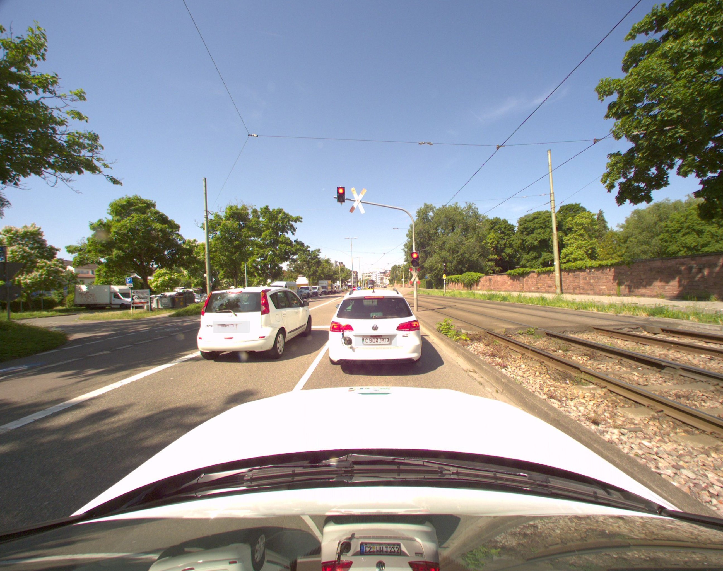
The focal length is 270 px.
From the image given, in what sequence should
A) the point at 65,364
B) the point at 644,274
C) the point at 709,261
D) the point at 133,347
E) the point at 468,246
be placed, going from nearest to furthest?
the point at 65,364 < the point at 133,347 < the point at 709,261 < the point at 644,274 < the point at 468,246

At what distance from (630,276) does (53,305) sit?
59991 mm

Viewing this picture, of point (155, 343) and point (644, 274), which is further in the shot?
point (644, 274)

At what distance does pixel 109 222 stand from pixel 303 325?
24384 mm

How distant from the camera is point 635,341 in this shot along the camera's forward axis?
21.0ft

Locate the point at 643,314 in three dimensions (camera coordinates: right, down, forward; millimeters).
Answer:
(8982, 972, 8757)

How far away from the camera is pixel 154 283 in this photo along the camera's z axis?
4785 centimetres

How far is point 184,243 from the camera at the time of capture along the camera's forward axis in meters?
24.1

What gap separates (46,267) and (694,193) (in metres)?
49.1

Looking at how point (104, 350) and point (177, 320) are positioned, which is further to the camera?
point (177, 320)

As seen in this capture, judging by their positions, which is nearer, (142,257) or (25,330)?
(25,330)

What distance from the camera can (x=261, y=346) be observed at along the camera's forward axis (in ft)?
17.8

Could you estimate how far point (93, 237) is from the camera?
21.1 meters

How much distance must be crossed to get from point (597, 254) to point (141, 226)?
86.6m

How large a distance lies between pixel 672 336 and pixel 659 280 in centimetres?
976

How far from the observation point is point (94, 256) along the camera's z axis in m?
19.7

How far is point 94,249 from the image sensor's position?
66.5 ft

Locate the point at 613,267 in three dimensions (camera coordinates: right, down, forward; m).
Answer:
(14.76, -0.95, 16.17)

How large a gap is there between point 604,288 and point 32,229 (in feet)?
176

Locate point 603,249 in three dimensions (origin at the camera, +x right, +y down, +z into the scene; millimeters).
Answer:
(56224, -8036, 64121)

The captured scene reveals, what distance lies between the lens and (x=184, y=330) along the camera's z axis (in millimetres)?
11452

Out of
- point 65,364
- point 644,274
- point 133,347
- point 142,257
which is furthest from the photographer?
point 142,257

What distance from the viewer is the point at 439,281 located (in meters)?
54.1
